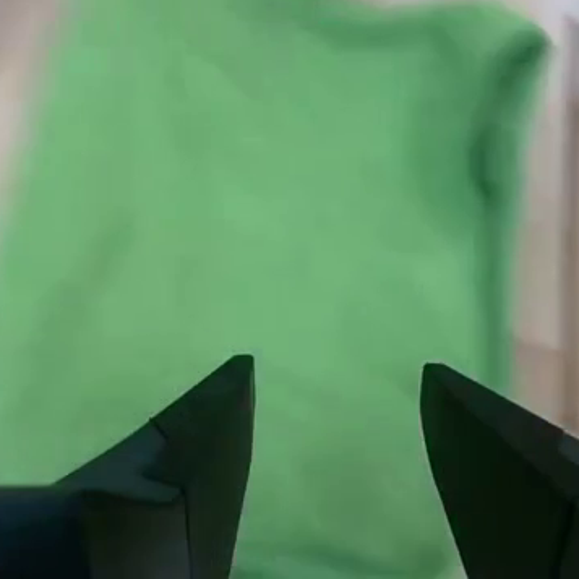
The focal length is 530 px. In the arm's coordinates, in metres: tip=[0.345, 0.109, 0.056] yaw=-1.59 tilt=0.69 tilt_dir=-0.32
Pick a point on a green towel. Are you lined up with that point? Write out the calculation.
Green towel: pixel (261, 208)
Where the gripper would land, going straight down: (276, 403)
Gap right in the picture ≈ -0.006 m
Gap up in the picture ≈ 0.066 m
Picture right, in the arm's axes = (cos(yaw), sin(yaw)) = (cos(-1.59), sin(-1.59)) = (-0.019, -1.000)
Picture up, in the arm's axes = (-sin(yaw), cos(yaw)) = (1.000, -0.019)
Move = gap right × picture right + gap up × picture up = -0.006 × (-0.019, -1.000) + 0.066 × (1.000, -0.019) = (0.066, 0.005) m
Target = tip + move = (0.345, 0.109) + (0.066, 0.005) = (0.411, 0.114) m
Distance to move = √(0.066² + 0.005²) = 0.066 m
Lined up (within 0.02 m)? 0.066 ≥ 0.02, so no
